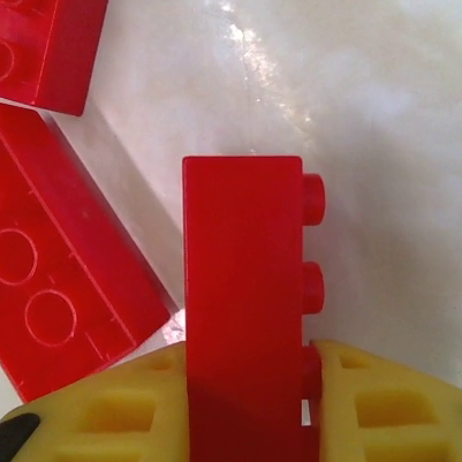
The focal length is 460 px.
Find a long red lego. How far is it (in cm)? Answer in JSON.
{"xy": [248, 206], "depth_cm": 7.1}
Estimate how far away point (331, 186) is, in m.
0.106
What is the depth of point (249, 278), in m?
0.071
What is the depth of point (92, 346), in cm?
9.8
